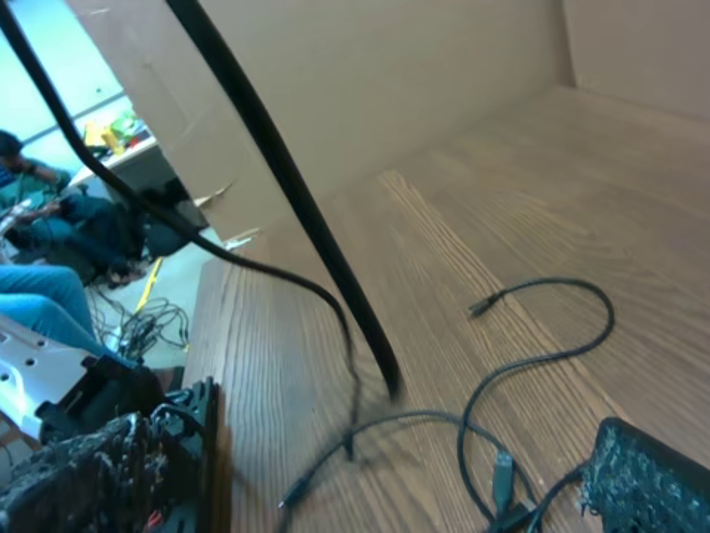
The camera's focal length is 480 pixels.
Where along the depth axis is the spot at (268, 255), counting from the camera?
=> Approximately 88.1 centimeters.
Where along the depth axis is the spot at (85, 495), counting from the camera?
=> Approximately 7.2 centimeters.
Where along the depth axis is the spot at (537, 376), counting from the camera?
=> Approximately 42.8 centimeters.
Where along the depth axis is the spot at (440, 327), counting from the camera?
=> Approximately 53.6 centimeters.
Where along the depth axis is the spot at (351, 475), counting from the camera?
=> Approximately 43.3 centimeters.
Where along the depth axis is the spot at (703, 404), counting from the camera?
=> Approximately 34.3 centimeters.
